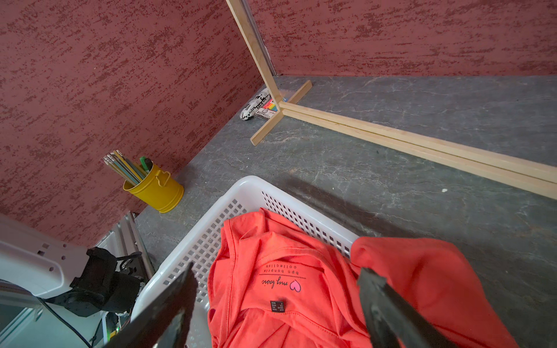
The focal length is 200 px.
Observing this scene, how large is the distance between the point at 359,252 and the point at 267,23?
75.3 cm

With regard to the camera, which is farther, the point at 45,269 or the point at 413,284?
the point at 45,269

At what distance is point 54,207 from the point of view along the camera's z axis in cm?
52.7

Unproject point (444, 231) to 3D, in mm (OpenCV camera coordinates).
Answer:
(240, 81, 276)

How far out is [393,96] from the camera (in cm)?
46.9

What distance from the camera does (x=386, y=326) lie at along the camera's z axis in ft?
0.25

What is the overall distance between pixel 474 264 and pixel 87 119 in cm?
83.2

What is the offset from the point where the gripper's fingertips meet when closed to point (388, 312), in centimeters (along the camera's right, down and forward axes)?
(4.2, -0.1, -2.2)

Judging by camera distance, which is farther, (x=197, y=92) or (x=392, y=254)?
(x=197, y=92)

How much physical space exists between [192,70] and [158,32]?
4.91 inches

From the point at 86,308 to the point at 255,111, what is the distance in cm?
58.1

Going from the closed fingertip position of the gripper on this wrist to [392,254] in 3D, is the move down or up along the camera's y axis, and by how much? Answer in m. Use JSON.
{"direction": "down", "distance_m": 0.022}

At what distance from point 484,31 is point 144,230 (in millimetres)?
892

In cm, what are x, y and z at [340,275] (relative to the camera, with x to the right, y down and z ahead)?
(6.8, 10.2, 20.4)

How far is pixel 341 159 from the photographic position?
0.42m

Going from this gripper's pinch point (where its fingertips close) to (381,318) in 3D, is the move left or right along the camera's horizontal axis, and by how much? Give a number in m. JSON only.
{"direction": "right", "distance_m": 0.042}

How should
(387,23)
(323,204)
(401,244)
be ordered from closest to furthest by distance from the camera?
(401,244) → (323,204) → (387,23)

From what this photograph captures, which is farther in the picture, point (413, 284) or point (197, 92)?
point (197, 92)

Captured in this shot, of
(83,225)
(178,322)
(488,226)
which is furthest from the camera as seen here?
(83,225)

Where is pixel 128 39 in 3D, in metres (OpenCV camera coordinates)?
(-0.396, -0.327, 0.525)

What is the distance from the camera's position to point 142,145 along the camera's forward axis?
62.0 cm

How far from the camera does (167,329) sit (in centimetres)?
8.0

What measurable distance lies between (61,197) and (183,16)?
0.59 meters

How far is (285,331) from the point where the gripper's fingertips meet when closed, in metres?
0.18

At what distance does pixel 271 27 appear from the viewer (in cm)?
69.1

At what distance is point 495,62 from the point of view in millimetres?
386

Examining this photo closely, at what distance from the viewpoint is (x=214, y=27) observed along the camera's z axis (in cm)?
66.0
